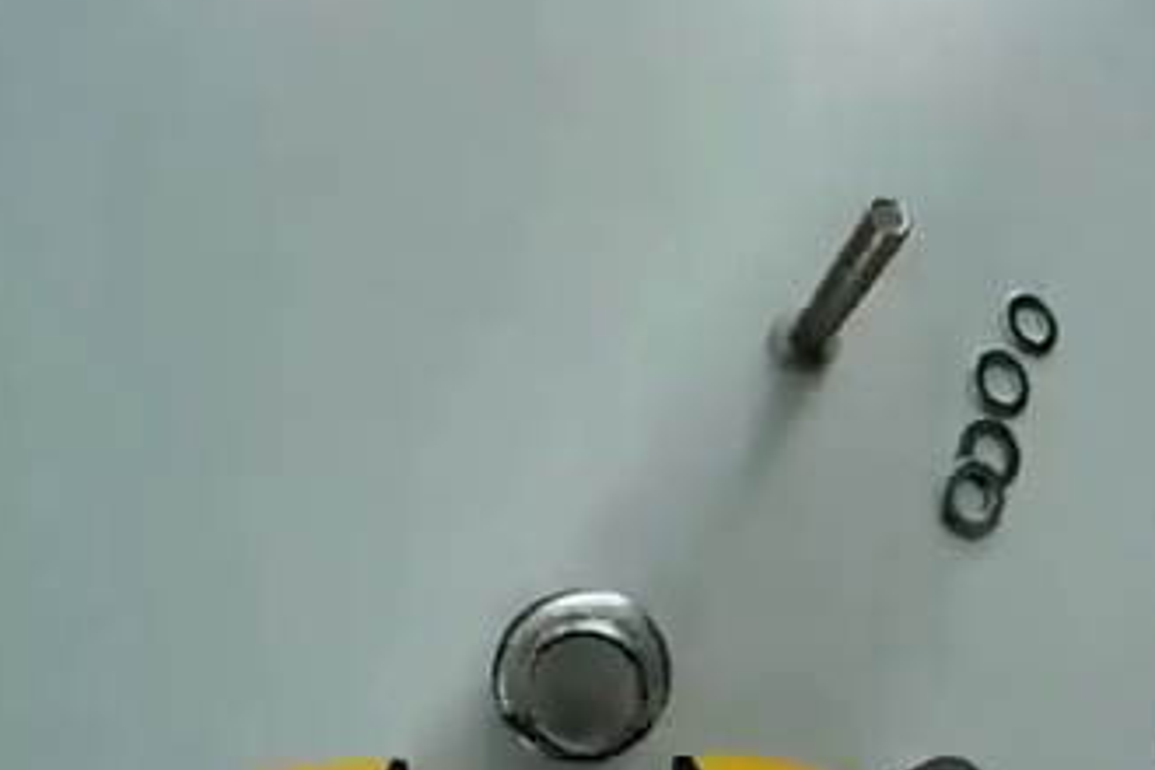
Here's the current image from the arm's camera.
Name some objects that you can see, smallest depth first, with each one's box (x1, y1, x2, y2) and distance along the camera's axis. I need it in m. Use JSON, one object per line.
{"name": "silver metal cylinder", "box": [494, 592, 672, 763], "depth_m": 0.157}
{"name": "metal ring", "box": [942, 458, 1008, 539], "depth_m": 0.164}
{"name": "silver metal cylinder", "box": [770, 200, 914, 371], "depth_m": 0.169}
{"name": "metal ring", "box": [1004, 290, 1060, 357], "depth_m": 0.176}

